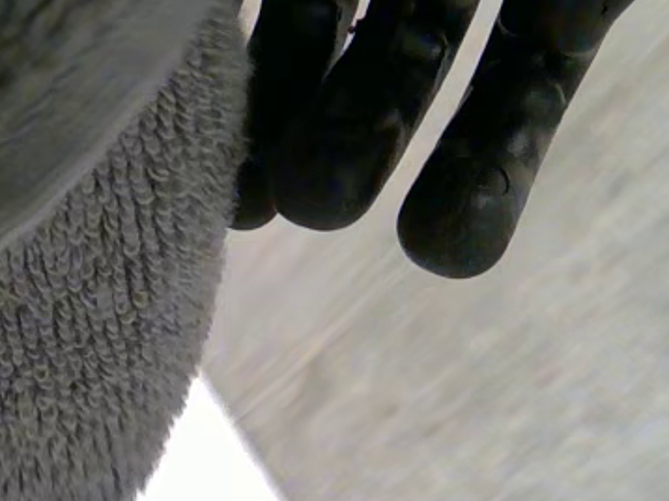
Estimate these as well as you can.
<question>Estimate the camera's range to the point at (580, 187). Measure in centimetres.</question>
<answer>65.1 cm</answer>
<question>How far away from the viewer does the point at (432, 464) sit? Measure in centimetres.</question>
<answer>66.9 cm</answer>
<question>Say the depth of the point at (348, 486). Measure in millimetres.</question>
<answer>700 mm</answer>
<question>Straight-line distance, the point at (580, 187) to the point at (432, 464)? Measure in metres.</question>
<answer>0.269 m</answer>
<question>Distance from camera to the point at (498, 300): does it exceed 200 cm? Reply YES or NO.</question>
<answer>NO</answer>
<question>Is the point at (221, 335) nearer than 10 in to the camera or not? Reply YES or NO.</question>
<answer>NO</answer>
